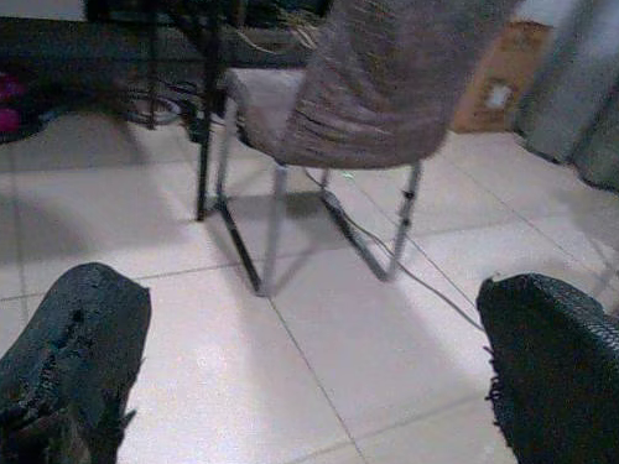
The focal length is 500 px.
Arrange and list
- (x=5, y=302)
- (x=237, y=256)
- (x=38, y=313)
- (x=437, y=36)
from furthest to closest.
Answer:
1. (x=237, y=256)
2. (x=5, y=302)
3. (x=437, y=36)
4. (x=38, y=313)

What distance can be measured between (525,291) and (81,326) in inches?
2.91

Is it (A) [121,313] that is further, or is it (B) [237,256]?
(B) [237,256]

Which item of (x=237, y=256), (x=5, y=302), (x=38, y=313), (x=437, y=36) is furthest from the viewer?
(x=237, y=256)

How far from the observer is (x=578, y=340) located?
0.08m

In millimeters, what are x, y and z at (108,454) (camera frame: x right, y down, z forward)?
(-31, 35, 75)

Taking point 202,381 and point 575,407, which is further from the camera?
point 202,381

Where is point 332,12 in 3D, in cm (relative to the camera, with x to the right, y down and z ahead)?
(3.6, -35.8, 82.7)

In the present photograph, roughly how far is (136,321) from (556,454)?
0.07 m

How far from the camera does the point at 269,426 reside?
3.109 ft

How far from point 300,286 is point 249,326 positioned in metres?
0.19

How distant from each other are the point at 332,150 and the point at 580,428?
3.136 feet

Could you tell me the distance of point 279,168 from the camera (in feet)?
3.50

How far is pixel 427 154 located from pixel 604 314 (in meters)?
1.07

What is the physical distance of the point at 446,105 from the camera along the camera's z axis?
3.324ft

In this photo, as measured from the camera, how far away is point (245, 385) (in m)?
1.01

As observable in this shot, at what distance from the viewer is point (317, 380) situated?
1052 mm

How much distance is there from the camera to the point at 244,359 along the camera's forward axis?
106.1 cm

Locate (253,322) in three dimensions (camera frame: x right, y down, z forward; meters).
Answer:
(-0.132, 0.210, 1.148)

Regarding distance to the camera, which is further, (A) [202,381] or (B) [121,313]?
(A) [202,381]

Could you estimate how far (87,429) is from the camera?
0.218 ft

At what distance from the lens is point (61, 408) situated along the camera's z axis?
0.06 m

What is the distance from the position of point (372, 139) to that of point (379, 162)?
8.6 cm
